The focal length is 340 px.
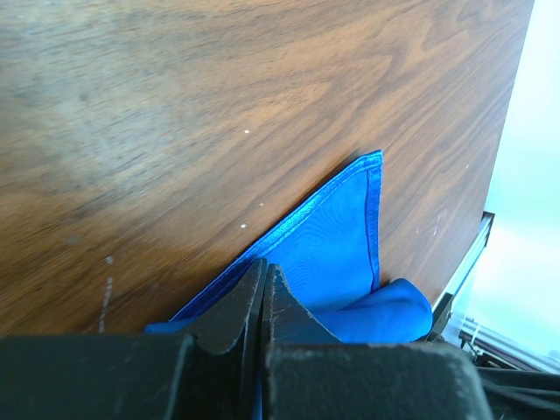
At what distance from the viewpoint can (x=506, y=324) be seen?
72.4 centimetres

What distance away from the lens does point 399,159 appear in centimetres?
23.5

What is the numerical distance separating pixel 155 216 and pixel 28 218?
3.3 cm

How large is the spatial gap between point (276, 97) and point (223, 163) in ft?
0.109

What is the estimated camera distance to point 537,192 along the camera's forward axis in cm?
54.6

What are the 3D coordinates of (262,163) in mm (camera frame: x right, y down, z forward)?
(-9, -20, 135)

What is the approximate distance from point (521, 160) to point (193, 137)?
1.942 feet

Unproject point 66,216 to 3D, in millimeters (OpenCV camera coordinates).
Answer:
(-57, 1, 87)

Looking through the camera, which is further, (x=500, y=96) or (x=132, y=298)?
(x=500, y=96)

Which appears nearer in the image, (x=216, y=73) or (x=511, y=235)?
(x=216, y=73)

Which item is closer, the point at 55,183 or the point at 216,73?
the point at 55,183

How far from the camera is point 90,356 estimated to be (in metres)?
0.032

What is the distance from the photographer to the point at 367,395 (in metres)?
0.030

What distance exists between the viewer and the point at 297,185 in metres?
0.156

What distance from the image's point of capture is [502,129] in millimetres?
475

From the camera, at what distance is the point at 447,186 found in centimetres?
34.8

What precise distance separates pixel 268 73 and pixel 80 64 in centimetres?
6.2
